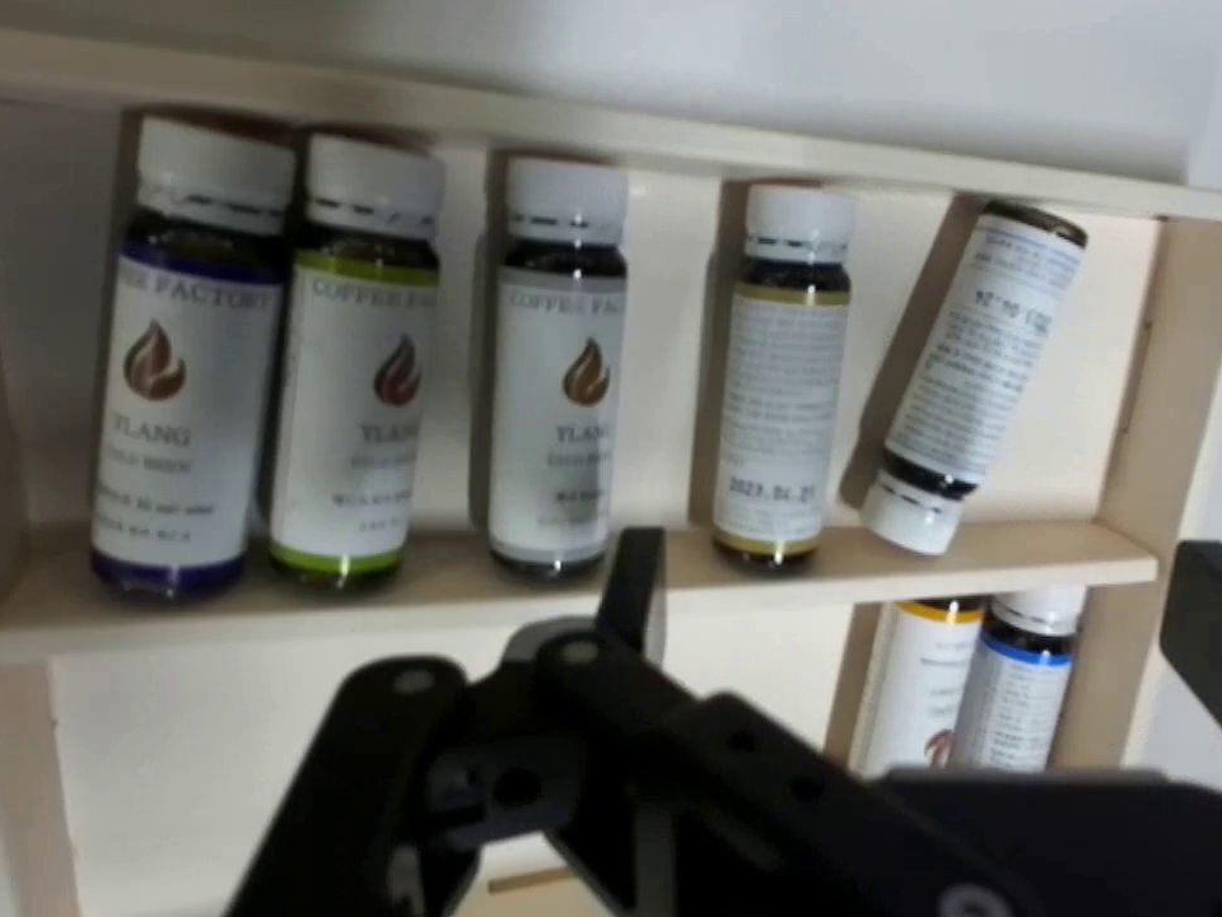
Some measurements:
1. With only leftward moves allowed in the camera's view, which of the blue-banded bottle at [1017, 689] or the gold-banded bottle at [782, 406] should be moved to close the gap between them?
the blue-banded bottle
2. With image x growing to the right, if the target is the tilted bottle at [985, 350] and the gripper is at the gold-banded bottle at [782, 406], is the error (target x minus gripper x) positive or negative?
positive
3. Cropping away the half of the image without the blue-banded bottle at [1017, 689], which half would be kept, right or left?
right
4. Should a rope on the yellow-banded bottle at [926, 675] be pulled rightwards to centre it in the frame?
no
